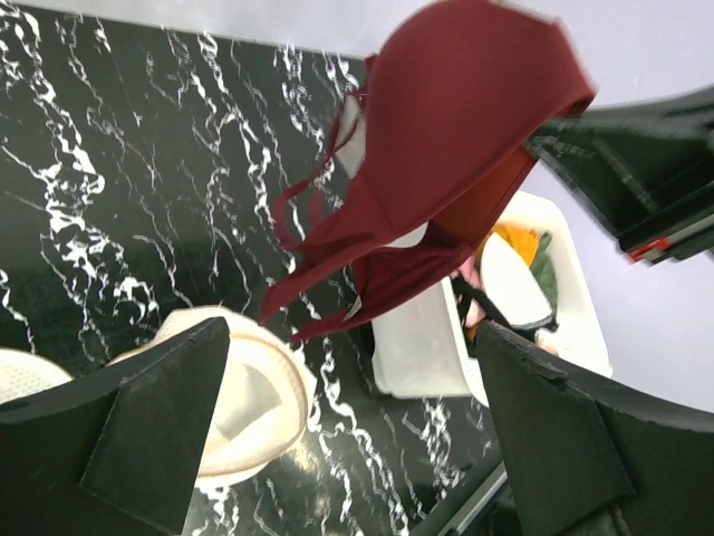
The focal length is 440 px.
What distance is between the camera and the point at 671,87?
0.62 metres

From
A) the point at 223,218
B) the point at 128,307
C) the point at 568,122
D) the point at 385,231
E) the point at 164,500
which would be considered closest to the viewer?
the point at 164,500

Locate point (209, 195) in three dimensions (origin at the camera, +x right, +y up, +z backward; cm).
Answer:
(-17.5, 8.9, -50.8)

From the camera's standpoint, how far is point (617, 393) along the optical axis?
82mm

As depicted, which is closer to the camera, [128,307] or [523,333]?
[128,307]

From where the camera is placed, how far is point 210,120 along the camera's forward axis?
54.4cm

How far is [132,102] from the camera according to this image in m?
0.48

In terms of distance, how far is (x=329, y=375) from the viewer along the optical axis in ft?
1.75

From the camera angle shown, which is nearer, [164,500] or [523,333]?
[164,500]

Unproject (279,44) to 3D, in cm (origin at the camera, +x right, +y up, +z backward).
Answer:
(-12.3, 35.4, -67.0)

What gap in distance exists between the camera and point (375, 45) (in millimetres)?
781

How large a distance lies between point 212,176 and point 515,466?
48.7 centimetres

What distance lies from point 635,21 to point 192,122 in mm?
642

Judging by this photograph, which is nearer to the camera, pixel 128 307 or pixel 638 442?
pixel 638 442

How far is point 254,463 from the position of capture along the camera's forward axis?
0.38m

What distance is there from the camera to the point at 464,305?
1.759ft

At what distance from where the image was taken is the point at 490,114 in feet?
0.74

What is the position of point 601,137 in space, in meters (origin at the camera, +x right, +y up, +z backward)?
(0.121, 0.067, -0.215)

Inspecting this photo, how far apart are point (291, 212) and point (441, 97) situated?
36.8 cm

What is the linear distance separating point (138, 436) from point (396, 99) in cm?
21.9

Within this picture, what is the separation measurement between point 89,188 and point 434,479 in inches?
21.31

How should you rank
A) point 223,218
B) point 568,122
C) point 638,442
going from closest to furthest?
point 638,442
point 568,122
point 223,218

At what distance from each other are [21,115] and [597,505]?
529 mm
